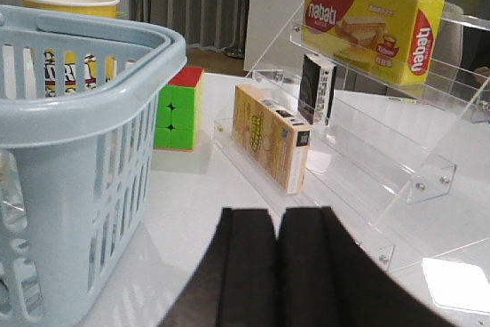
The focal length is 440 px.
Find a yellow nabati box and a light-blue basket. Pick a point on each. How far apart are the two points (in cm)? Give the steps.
Yellow nabati box: pixel (379, 29), depth ≈ 47.2 cm
Light-blue basket: pixel (69, 155), depth ≈ 22.9 cm
Gap in the image plane ≈ 25.1 cm
Depth gap = 47.2 - 22.9 = 24.3 cm
Straight-line distance = √(gap in the image plane² + depth gap²) = √(25.1² + 24.3²) = 34.9 cm
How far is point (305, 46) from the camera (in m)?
0.594
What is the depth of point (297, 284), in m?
0.085
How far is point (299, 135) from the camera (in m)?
0.473
